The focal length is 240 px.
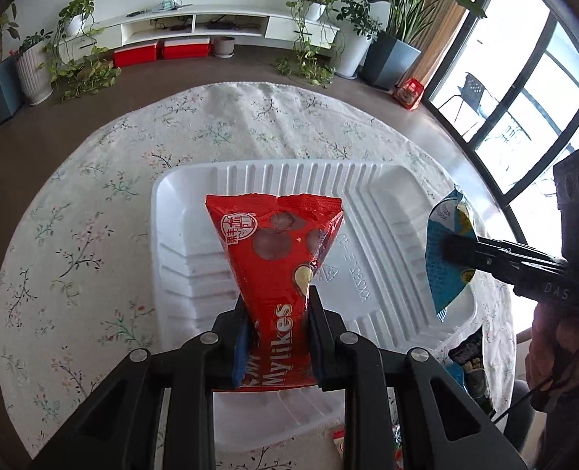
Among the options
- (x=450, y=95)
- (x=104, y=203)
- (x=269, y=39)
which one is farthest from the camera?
(x=450, y=95)

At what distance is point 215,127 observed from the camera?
0.26 meters

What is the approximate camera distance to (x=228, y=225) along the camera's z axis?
0.11m

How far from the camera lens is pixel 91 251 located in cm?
15.7

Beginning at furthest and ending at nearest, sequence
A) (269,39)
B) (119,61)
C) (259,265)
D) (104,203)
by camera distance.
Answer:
(269,39), (119,61), (104,203), (259,265)

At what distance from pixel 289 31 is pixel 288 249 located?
5.914 feet

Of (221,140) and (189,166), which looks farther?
(221,140)

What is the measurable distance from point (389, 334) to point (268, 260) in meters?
0.16

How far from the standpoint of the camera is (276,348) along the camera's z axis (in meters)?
0.09

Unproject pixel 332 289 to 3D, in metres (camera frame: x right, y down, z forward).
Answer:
(0.037, 0.048, 0.199)

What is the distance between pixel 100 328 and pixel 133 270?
0.06 metres

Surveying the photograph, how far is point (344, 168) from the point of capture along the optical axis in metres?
0.25

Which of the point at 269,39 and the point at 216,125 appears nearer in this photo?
the point at 216,125

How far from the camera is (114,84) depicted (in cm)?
99.1

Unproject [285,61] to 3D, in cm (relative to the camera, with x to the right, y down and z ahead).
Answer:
(-1.2, -132.2, 144.6)

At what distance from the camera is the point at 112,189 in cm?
19.1

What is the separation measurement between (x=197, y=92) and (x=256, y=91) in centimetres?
9.1

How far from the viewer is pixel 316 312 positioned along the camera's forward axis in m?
0.09

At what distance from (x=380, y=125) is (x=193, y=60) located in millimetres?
1633

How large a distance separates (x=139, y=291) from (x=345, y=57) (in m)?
2.06

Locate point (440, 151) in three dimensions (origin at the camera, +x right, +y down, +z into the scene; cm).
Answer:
(122.1, -66.2, 153.3)

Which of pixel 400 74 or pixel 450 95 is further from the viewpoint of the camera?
pixel 450 95

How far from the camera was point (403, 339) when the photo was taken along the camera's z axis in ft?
0.64
